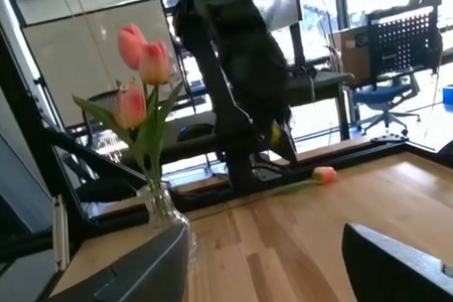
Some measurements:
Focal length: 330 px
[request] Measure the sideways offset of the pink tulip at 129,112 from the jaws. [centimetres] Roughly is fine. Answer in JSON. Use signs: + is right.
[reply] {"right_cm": -14}
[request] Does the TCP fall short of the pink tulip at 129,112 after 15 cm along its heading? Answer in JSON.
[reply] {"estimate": true}
